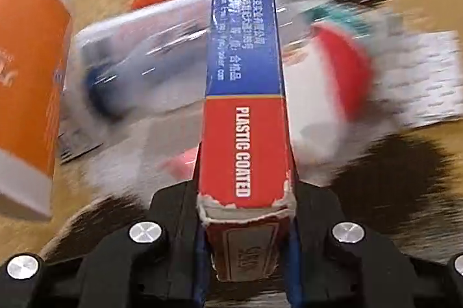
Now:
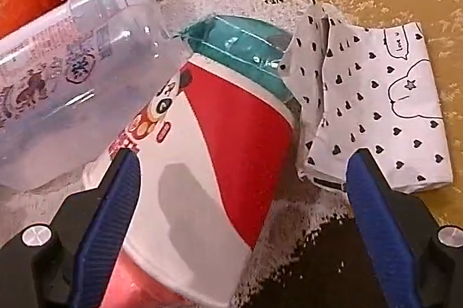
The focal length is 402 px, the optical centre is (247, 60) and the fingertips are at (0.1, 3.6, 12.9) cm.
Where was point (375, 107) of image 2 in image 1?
[421, 73]
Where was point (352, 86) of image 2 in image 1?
[408, 59]
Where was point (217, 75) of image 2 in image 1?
[335, 31]
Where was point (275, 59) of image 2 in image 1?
[365, 32]
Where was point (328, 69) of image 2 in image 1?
[395, 46]
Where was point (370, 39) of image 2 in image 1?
[421, 37]
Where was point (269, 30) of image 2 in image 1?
[363, 17]
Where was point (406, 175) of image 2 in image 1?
[440, 109]
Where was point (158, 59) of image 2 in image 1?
[290, 25]
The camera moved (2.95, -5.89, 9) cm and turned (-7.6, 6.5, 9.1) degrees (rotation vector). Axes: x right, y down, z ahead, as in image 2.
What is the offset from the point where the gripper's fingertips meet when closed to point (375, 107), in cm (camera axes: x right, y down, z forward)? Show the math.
Match in image 1: (421, 73)
Lens distortion: significant, but it mostly cancels in the depth
Corrected for the turn = (421, 73) rotated by (7.6, -6.5, -9.1) degrees = (366, -3)
Disparity in y = -3 - 107 = -110 px
Pixels from centre = -3 - 60 = -63 px
Depth = (focal length · move down - pixels from centre · move ahead) / disparity = (402 · (-5.89) - (-63) · 9) / (-110) = (-2367.78 - (-567)) / (-110) = -1800.78 / (-110) = 16.4 cm
Right of the camera ≈ 5.5 cm
Down from the camera ≈ 2.0 cm
Offset = (right, down, depth) - fingertips = (5.5, 2.0, 16.4) - (0.1, 3.6, 12.9) = (5.4, -1.6, 3.5) cm
If I closed now, would that point be between the fingertips? no
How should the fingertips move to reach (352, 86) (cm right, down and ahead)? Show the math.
Match in image 1: (408, 59)
Lens distortion: small
Corrected for the turn = (408, 59) rotated by (7.6, -6.5, -9.1) degrees = (353, -15)
Disparity in y = -15 - 86 = -101 px
Pixels from centre = -15 - 60 = -75 px
Depth = (focal length · move down - pixels from centre · move ahead) / disparity = (402 · (-5.89) - (-75) · 9) / (-101) = (-2367.78 - (-675)) / (-101) = -1692.78 / (-101) = 16.8 cm
Right of the camera = (x - centre x) · depth / focal length = (352 - 247) · 16.8 / 402 = 4.4 cm
Down from the camera = (y - centre y) · depth / focal length = (86 - 60) · 16.8 / 402 = 1.1 cm
Offset = (right, down, depth) - fingertips = (4.4, 1.1, 16.8) - (0.1, 3.6, 12.9) = (4.3, -2.5, 3.9) cm
If I closed now, would that point be between the fingertips? no
